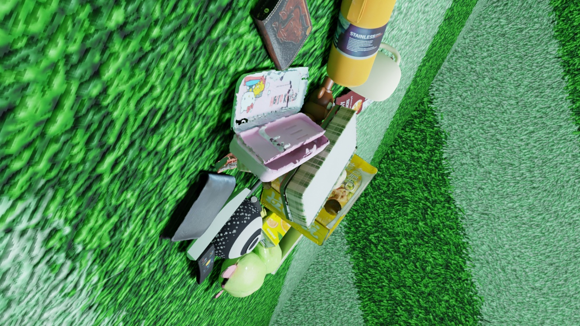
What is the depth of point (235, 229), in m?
0.739
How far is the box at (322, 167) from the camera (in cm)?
72.1
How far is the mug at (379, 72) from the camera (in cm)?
86.7
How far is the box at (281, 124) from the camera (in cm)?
58.5
